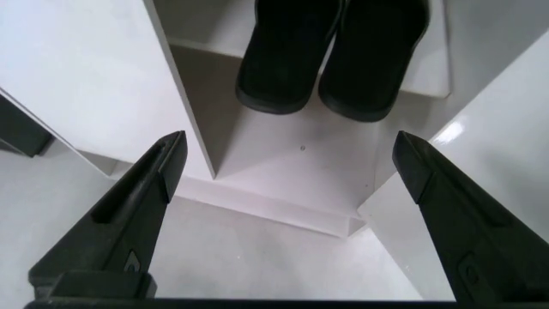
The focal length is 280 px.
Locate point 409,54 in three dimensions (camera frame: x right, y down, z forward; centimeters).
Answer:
(12.6, -9.2, 25.7)

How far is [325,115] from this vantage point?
491mm

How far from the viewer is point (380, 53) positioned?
0.26 metres

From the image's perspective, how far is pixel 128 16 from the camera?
0.604 feet

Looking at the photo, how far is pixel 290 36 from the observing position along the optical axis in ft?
0.86

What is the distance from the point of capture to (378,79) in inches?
9.68

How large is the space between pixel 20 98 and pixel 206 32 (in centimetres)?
23.1

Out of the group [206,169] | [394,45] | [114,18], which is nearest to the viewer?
[114,18]

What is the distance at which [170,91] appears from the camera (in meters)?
0.25

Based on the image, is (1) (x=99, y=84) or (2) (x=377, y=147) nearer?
(1) (x=99, y=84)

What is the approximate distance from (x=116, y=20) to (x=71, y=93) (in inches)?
5.76

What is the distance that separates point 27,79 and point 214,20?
0.20 meters

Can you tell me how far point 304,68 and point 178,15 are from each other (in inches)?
6.20

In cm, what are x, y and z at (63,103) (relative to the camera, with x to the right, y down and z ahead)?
(-23.8, -5.8, 31.5)

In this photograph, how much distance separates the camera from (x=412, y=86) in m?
0.27

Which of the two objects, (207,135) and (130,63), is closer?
(130,63)

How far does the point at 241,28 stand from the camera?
11.64 inches
